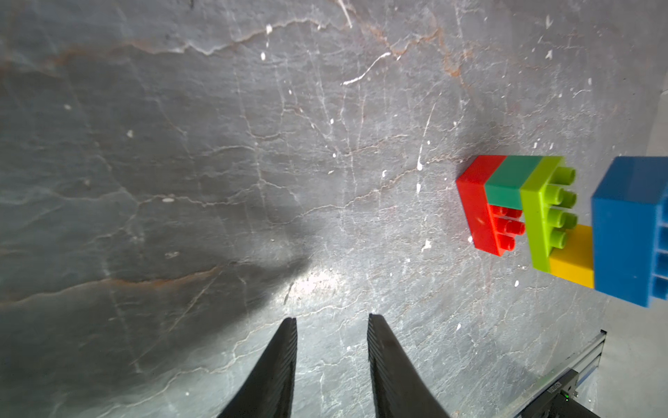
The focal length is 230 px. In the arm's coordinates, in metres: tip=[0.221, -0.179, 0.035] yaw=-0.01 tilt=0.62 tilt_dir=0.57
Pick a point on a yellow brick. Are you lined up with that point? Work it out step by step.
Yellow brick: pixel (571, 262)
Going straight down, the gripper lands at: (306, 302)
Error right in the picture: about 0.139 m
Error up in the picture: about 0.012 m
Picture right, in the arm's axes = (cos(yaw), sin(yaw)) = (cos(-0.01), sin(-0.01)) = (1.000, -0.010)
Picture up, in the arm's axes = (-sin(yaw), cos(yaw)) = (0.010, 1.000)
Move = error right * picture right + error up * picture up = 0.139 * (1.000, -0.010) + 0.012 * (0.010, 1.000) = (0.139, 0.011) m
New position = tip + move = (0.221, -0.179) + (0.139, 0.011) = (0.360, -0.168) m
Distance to move = sqrt(0.139^2 + 0.011^2) = 0.139 m
Lined up (within 0.02 m)? 0.139 >= 0.02, so no
